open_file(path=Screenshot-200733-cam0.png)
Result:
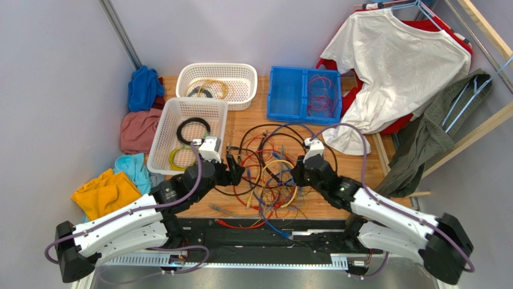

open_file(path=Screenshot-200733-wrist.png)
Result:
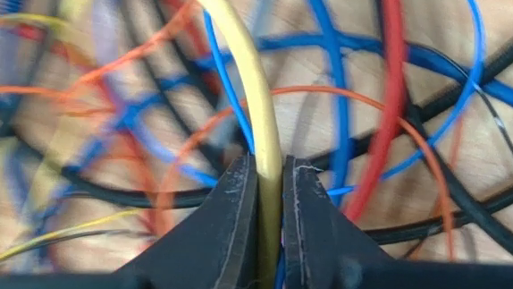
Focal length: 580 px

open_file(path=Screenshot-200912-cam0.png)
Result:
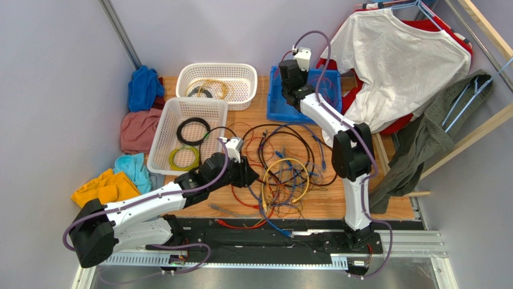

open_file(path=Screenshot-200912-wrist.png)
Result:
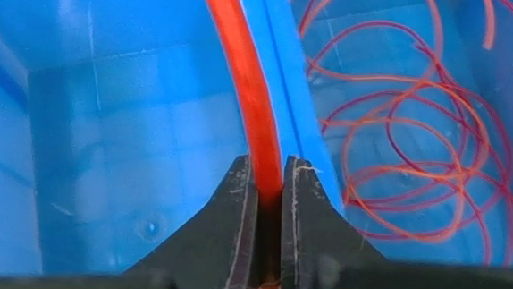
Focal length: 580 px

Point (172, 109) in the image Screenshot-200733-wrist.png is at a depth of 247 millimetres.
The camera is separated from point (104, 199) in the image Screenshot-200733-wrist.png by 254 millimetres.
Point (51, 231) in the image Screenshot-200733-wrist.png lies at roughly 274 millimetres from the camera.
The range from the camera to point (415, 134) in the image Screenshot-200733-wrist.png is 209 millimetres.
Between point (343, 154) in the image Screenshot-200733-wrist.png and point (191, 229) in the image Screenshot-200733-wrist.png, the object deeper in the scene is point (343, 154) in the image Screenshot-200733-wrist.png.
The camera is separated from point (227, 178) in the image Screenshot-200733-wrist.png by 125 millimetres.
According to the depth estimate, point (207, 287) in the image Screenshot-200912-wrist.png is 72 millimetres from the camera.
